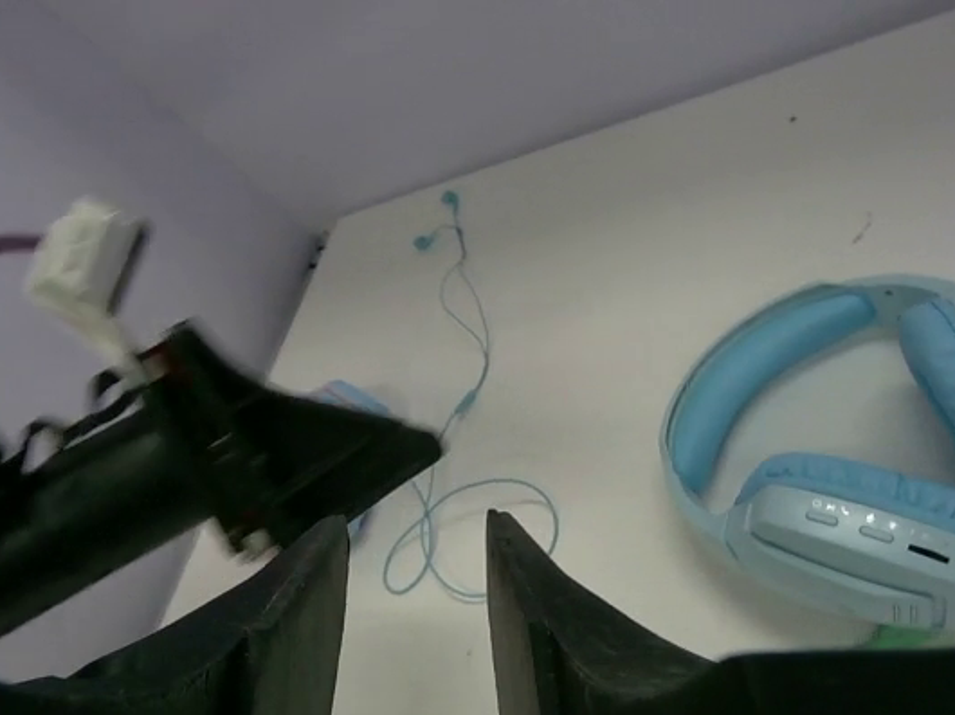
### After mirroring the image left-to-right, is the headphones seen at <856, 539> on the right or left side?
left

### Which direction, right or left, would a camera pan that heads away from the earcup seen at <948, 508>?
left

